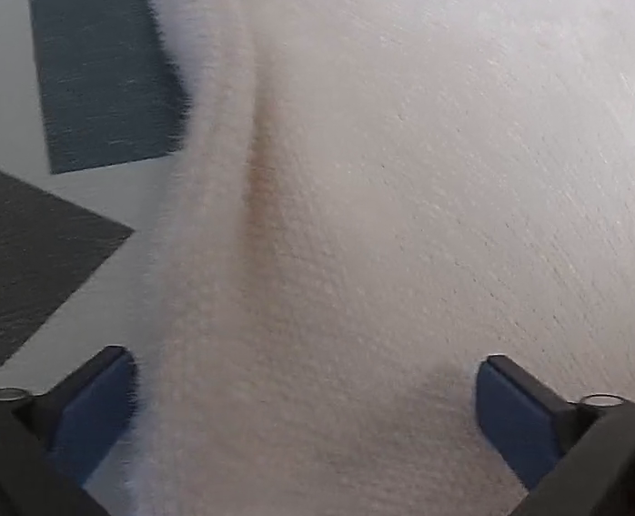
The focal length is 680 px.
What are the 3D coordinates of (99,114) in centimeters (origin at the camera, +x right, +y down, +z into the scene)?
(-7.1, -4.6, 21.2)

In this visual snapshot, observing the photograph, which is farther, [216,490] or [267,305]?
[267,305]

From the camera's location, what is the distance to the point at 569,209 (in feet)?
0.672

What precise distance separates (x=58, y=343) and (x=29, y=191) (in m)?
0.052

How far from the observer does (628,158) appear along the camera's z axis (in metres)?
0.223

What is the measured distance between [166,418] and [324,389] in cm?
3.8

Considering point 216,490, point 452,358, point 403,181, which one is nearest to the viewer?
point 216,490

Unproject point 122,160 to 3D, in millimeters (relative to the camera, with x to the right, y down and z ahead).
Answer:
(-60, -29, 202)

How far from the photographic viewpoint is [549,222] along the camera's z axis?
0.200 meters

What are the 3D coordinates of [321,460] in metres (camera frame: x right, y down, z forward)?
(0.001, 0.047, 0.152)

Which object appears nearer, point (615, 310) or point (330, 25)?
point (615, 310)

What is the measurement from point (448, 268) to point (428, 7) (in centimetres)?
12.2

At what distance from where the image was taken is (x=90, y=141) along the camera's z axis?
0.204 m

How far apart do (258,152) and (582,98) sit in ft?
0.416

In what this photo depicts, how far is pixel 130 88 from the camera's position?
22.0 centimetres

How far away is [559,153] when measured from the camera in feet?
0.716

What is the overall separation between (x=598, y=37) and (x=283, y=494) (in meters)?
0.227

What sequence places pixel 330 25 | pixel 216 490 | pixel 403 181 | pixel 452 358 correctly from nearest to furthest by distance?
pixel 216 490 → pixel 452 358 → pixel 403 181 → pixel 330 25

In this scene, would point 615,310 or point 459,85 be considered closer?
point 615,310

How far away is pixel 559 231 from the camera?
19.9cm

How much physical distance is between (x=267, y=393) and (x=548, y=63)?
0.171 m

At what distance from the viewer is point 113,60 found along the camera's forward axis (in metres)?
0.227

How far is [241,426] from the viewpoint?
6.01 inches
